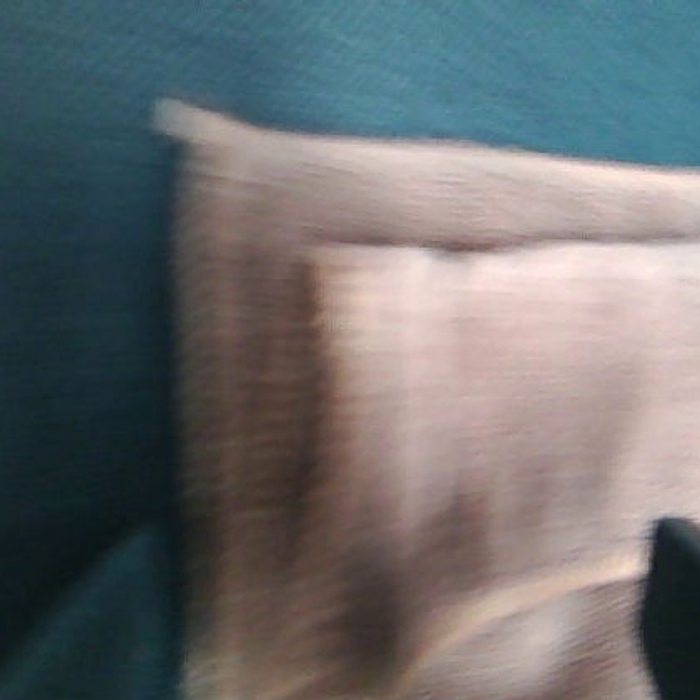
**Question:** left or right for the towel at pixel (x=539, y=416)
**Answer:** The answer is right.

